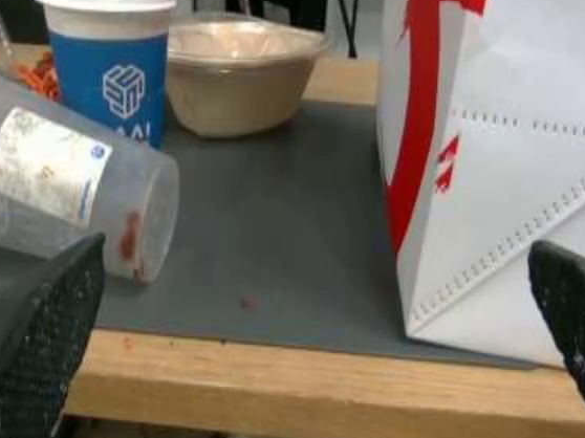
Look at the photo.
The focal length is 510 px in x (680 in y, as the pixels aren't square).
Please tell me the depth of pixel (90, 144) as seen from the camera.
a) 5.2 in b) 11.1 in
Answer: b
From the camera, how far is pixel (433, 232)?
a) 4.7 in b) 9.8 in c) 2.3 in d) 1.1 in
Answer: b
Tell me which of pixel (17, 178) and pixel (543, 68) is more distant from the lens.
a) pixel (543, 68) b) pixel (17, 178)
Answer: b
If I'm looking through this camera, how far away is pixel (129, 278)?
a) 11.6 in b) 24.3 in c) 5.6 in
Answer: a
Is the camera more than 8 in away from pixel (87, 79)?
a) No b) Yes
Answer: b
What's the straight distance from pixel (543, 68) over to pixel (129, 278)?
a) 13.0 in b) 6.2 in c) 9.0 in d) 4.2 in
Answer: c
